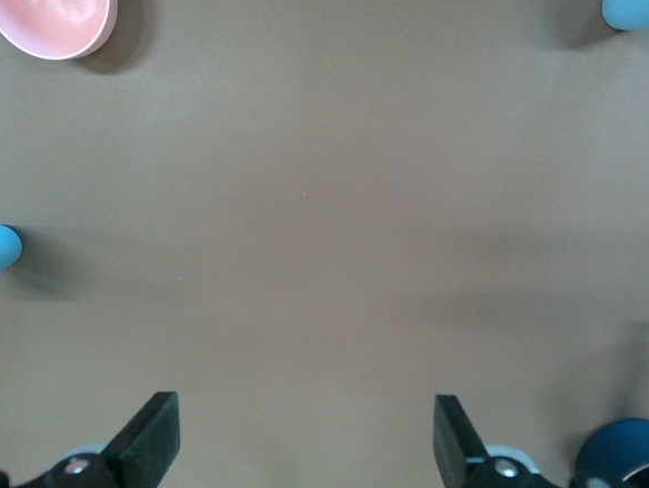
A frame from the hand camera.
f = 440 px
Point (5,33) is how far from the camera?
Somewhere near 46.8 centimeters.
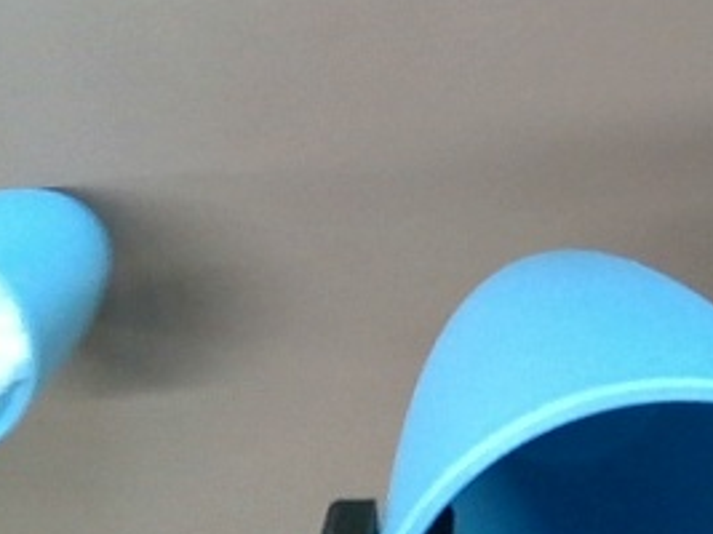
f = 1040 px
Point (25,377) is how far from the camera?
Somewhere near 34.1 centimeters.
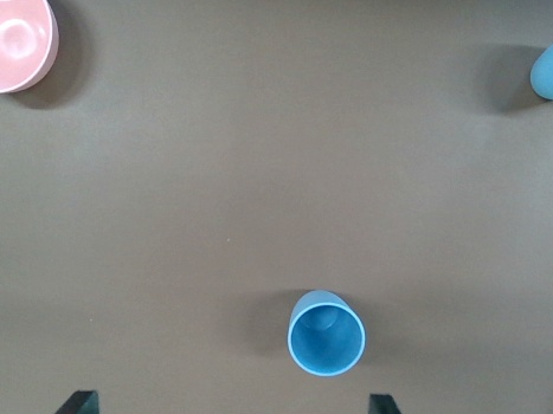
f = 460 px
Point (237,239) is how far from the camera?
Somewhere near 55.6 centimeters.
